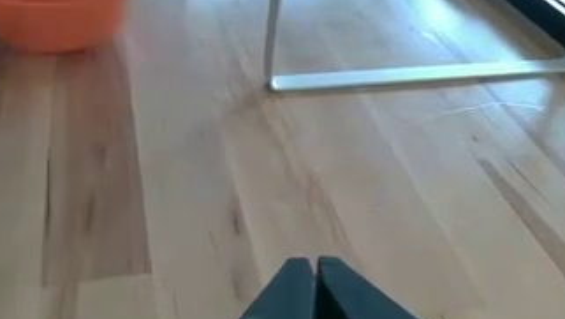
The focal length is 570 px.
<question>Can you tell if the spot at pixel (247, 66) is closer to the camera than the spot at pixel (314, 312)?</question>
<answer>no</answer>
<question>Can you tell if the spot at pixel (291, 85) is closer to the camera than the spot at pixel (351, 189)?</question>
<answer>no</answer>
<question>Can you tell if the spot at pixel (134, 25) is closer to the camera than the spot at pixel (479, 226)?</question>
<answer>no</answer>
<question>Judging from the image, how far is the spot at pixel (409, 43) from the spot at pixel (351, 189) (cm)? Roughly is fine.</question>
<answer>~17cm</answer>
